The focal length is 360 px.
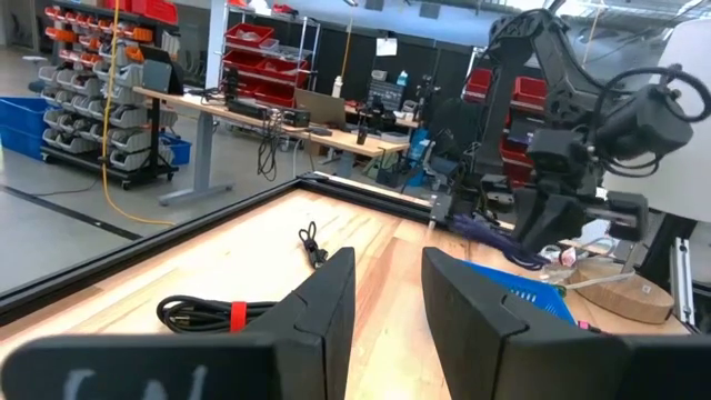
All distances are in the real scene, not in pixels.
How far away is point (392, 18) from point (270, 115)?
3.312 metres

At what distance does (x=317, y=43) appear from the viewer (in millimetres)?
4851

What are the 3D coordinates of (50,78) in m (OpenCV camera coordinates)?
(-2.297, -0.934, 2.654)

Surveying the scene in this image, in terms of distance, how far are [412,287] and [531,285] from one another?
0.504 ft

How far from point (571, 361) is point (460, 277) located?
0.129ft

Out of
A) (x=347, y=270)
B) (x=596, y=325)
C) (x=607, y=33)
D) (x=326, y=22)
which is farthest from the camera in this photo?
(x=326, y=22)

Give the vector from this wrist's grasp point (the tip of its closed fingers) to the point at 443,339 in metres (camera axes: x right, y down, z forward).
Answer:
(0.011, 0.014, -0.022)

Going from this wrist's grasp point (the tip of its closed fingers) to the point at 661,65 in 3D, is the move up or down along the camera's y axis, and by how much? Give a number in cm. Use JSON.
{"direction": "up", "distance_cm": 21.8}

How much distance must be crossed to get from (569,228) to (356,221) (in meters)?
0.376

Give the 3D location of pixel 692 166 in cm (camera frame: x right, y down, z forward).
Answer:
(44.6, -5.0, 47.5)

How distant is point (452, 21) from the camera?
4558 millimetres

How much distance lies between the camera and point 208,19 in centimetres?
474.7

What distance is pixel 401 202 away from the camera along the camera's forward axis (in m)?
0.826

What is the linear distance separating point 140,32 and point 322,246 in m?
2.618

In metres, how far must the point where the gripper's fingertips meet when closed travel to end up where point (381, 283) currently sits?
0.395

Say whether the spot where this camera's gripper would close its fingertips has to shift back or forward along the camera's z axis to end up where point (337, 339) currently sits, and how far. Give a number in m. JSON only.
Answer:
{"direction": "back", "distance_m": 0.039}

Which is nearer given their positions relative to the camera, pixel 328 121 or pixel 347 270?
pixel 347 270

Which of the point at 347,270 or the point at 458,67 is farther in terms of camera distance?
the point at 458,67

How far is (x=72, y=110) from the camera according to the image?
262.8 cm

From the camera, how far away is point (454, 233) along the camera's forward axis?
74.3 cm

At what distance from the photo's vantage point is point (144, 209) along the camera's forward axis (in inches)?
96.56

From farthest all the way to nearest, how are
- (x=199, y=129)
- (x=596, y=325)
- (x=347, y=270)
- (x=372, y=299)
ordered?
1. (x=199, y=129)
2. (x=596, y=325)
3. (x=372, y=299)
4. (x=347, y=270)

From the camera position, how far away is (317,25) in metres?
4.806

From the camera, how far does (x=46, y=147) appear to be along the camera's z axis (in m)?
2.800

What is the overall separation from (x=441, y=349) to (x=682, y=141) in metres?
0.444

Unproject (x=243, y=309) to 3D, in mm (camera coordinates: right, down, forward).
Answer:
(-111, 103, 349)
